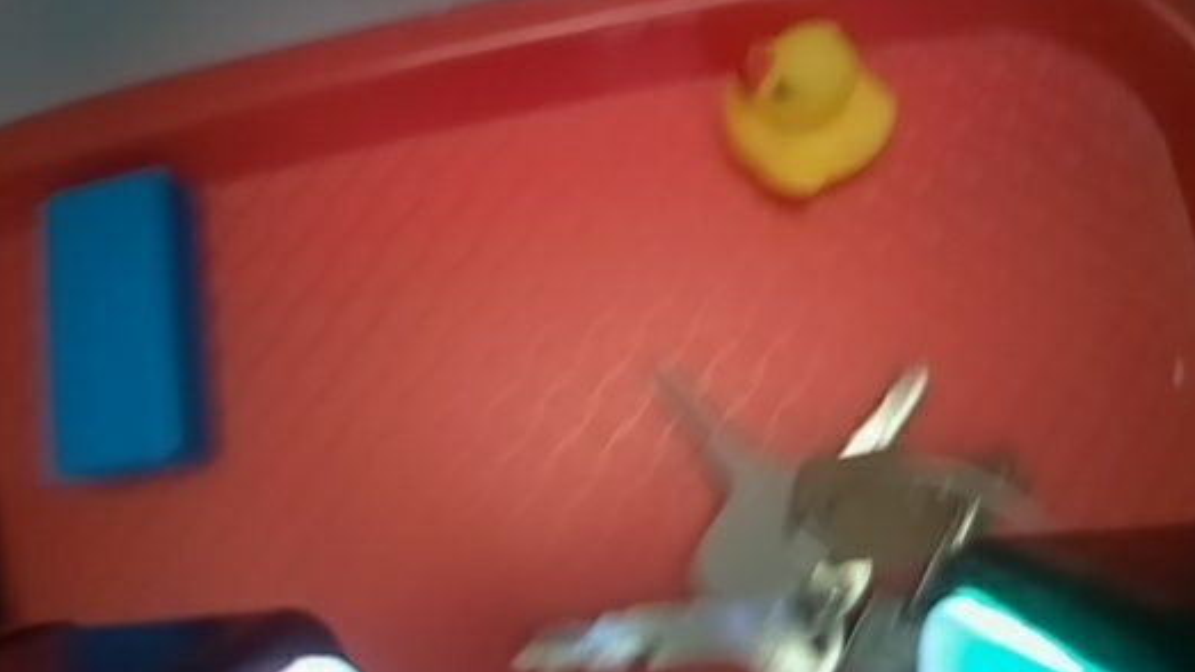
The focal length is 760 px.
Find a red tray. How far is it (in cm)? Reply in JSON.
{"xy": [478, 213], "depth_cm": 16.0}
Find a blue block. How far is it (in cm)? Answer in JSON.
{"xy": [124, 293], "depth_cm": 14.8}
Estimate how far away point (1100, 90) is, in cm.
16.3
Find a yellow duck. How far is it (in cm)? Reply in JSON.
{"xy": [809, 117], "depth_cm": 14.8}
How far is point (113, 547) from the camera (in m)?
0.152
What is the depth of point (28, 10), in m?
0.125
